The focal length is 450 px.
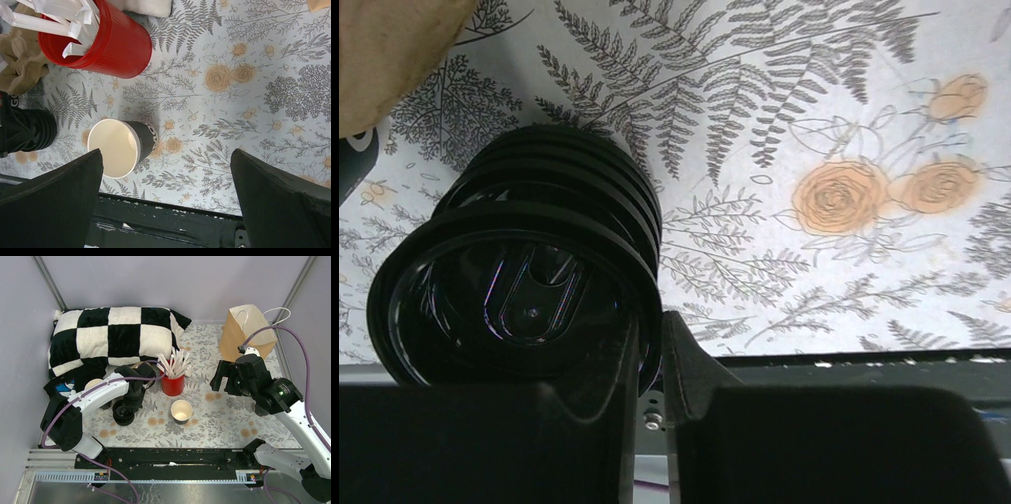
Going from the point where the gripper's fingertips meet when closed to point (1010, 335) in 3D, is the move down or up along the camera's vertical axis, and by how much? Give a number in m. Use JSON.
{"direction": "down", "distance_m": 0.026}

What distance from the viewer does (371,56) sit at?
0.336 feet

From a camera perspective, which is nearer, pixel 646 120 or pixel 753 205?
pixel 646 120

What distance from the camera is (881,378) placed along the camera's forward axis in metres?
0.287

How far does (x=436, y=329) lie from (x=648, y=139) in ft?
0.364

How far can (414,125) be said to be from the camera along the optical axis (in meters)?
0.197

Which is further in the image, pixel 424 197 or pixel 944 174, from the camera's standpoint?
pixel 424 197

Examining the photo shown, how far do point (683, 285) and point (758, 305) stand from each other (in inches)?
1.76

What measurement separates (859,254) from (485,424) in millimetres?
219

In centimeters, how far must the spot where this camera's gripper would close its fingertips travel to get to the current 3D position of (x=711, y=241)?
8.6

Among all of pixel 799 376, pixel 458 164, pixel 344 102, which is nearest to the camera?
pixel 344 102

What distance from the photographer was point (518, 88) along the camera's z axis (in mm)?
182

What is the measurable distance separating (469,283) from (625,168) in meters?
0.072

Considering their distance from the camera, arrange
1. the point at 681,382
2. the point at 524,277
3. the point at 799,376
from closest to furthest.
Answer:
the point at 681,382 < the point at 524,277 < the point at 799,376

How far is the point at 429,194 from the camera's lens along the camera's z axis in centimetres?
22.2

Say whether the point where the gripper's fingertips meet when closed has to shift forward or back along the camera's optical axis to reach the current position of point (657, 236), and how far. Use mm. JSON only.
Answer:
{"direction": "forward", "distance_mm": 35}

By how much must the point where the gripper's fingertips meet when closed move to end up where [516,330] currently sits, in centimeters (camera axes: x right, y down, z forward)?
(-4.9, 0.8, 0.8)

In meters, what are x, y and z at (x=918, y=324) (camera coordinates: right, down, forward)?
(0.135, 0.040, 0.253)

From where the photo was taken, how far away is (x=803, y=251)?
227mm

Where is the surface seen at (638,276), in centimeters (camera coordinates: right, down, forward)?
(-1.1, 0.8, 13.8)

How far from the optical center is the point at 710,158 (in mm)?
196

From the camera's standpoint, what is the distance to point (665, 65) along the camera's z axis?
0.171 meters

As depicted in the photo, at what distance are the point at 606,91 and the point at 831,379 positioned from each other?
0.224m

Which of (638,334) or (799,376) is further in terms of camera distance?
(799,376)

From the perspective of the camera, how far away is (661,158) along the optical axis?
19.8cm

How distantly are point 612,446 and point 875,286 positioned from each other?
7.92 inches

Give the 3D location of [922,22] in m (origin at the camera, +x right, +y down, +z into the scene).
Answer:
(0.084, -0.078, 0.155)
